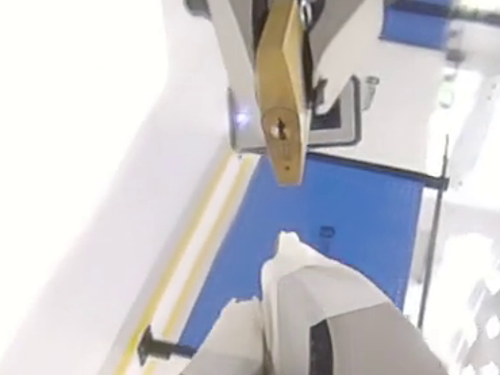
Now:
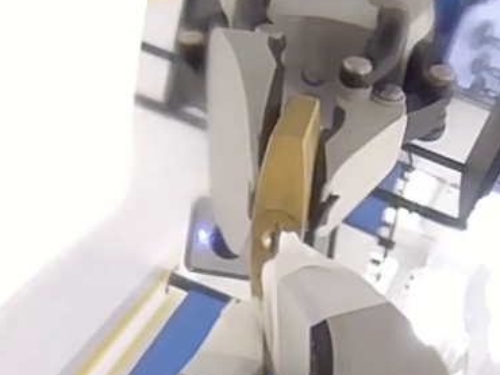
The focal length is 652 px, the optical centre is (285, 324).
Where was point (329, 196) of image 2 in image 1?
[318, 82]
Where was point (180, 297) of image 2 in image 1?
[254, 160]
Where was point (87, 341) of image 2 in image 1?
[180, 222]
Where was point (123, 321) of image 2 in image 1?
[210, 195]
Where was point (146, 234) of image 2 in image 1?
[212, 103]
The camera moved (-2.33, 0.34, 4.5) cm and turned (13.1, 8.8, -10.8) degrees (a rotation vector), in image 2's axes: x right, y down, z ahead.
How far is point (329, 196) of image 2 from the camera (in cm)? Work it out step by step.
In image 1: (318, 82)
Lens distortion: small
With the camera's turn undone = (318, 82) rotated by (-13.1, -8.8, 10.8) degrees = (248, 241)
Disparity in x = 248 − 329 = -81 px
Pixels from centre = 248 − 285 = -37 px
Depth = (focal length × move right − pixels from centre × move ahead) / disparity = (652 × (-2.33) − (-37) × 4.5) / (-81) = (-1519.16 − (-166.5)) / (-81) = -1352.66 / (-81) = 16.7 cm
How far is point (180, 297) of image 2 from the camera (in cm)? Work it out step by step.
In image 1: (254, 160)
Lens distortion: small
With the camera's turn undone = (254, 160) rotated by (-13.1, -8.8, 10.8) degrees = (172, 298)
Disparity in x = 172 − 180 = -8 px, too small to triangulate
Depth by eye ≈ 393.5 cm
